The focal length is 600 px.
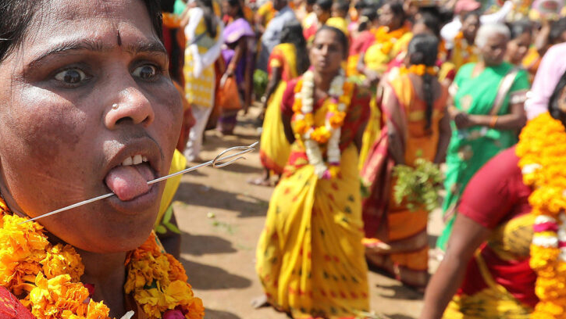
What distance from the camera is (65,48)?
113 centimetres

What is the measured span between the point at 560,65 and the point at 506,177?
2641 millimetres

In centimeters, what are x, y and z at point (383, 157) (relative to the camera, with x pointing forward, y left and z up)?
(596, -100, 2)

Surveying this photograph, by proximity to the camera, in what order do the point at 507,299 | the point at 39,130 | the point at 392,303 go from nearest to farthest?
1. the point at 39,130
2. the point at 507,299
3. the point at 392,303

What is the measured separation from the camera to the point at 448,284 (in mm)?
2867

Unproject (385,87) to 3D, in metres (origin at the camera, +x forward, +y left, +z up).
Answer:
(5.88, -1.00, 0.70)

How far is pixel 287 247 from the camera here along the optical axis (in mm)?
4941

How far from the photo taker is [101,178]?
3.75 ft

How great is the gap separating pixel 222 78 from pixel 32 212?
29.0 ft

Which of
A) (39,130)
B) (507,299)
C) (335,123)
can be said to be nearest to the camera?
(39,130)

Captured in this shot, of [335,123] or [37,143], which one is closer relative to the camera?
[37,143]

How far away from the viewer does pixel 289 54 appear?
6.79 m

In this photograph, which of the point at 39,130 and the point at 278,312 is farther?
the point at 278,312

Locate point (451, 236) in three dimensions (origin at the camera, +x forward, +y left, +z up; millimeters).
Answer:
(2895, -821, -376)

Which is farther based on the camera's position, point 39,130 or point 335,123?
point 335,123

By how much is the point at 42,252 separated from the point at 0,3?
0.50 m

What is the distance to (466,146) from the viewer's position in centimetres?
595

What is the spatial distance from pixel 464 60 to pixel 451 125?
8.49 ft

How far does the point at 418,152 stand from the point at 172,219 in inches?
141

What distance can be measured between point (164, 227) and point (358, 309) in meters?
2.81

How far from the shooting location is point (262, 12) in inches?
535

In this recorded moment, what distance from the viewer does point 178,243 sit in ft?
8.78

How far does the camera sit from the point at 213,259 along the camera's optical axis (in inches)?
238
